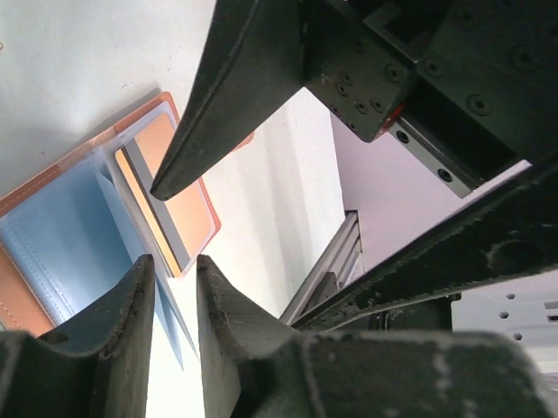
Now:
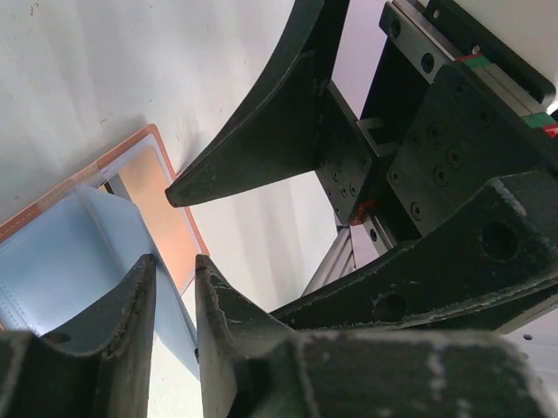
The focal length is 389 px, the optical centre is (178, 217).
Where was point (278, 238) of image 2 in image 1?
[285, 216]
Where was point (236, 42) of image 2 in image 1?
hidden
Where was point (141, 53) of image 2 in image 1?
[161, 19]
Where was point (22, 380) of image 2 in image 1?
on the gripper
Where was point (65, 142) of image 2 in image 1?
[87, 105]
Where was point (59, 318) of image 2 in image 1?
[80, 278]
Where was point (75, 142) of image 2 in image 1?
[96, 105]
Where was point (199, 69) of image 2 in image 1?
hidden
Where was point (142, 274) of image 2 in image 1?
on the gripper
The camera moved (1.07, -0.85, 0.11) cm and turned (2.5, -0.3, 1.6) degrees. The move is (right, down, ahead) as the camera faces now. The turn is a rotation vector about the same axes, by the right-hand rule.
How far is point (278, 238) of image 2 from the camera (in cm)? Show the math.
In image 1: (285, 216)
Lens distortion: small
Without the rotation = (285, 216) rotated by (-2.5, 0.3, -1.6) degrees = (287, 230)
Parallax in x = 287 − 278 = 9 px, too small to triangulate
Estimated depth ≈ 40.7 cm
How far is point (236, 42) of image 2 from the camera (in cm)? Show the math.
In image 1: hidden, so can't triangulate
Estimated depth ≈ 36.8 cm
